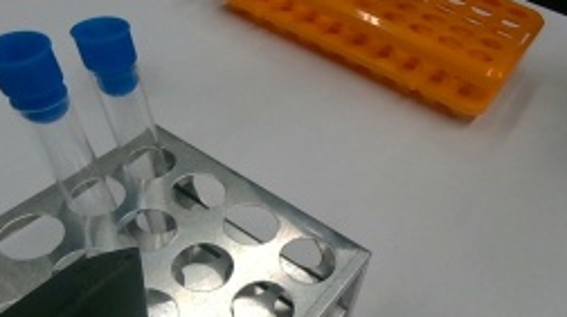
In the photo, does the blue cap at pixel [102, 34] lie right or left of the orange rack at pixel [421, 28]?
left
With respect to the orange rack at pixel [421, 28], where is the blue cap at pixel [102, 34] in depth from the camera: closer or farther?
closer
Is the blue cap at pixel [102, 34] too wide to grasp if the fingers open to 3 cm?
no
